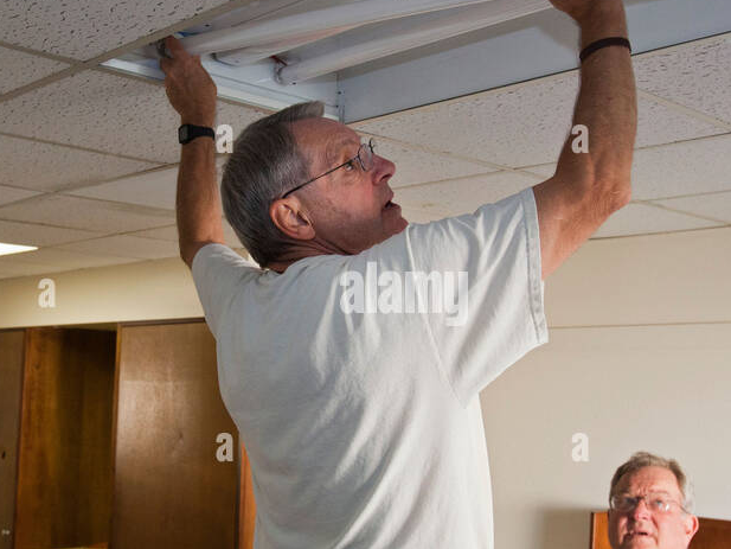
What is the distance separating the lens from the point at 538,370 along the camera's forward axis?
153 inches

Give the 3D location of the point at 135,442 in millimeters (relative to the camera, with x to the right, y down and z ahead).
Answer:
(-1045, 770, 4503)

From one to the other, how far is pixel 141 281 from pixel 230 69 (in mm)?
2798

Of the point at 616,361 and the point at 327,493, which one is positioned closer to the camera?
the point at 327,493

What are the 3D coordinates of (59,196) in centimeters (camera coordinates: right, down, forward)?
(-98, -25, 325)

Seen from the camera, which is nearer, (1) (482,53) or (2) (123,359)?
(1) (482,53)

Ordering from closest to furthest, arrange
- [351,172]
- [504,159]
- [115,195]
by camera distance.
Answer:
[351,172] → [504,159] → [115,195]

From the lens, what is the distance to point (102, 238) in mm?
4091

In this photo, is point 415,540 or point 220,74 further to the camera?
point 220,74

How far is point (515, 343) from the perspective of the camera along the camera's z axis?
114cm

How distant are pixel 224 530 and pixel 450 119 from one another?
2.31m

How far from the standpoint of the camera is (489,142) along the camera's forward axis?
2477mm

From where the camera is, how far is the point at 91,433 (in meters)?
5.69

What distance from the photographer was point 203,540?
160 inches

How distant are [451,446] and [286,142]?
1.61 ft

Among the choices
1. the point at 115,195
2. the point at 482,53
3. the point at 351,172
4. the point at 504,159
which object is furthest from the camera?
the point at 115,195

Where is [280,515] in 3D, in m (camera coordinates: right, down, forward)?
(-0.12, 0.33, 1.33)

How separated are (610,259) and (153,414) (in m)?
2.11

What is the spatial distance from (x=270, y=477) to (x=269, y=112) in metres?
1.07

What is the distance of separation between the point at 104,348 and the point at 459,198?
3243mm

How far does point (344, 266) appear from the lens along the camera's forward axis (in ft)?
3.98

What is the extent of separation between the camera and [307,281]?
1241mm

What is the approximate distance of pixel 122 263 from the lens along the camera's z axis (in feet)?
15.9
